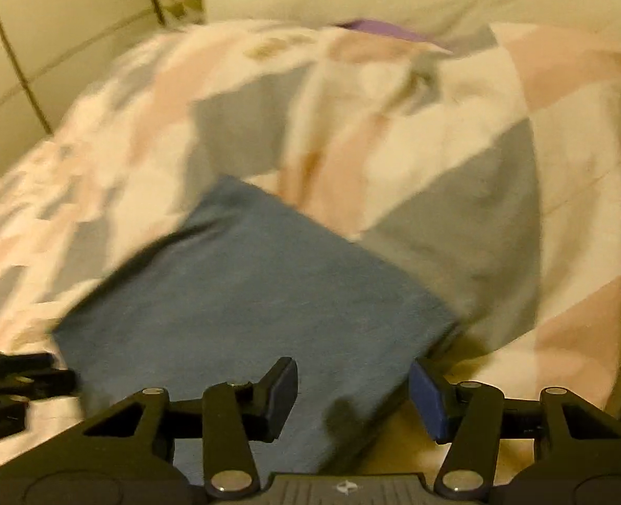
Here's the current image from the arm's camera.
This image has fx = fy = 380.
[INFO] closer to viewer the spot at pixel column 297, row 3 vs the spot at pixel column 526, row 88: spot at pixel column 526, row 88
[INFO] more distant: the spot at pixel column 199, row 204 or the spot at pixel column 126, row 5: spot at pixel column 126, row 5
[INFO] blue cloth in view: Yes
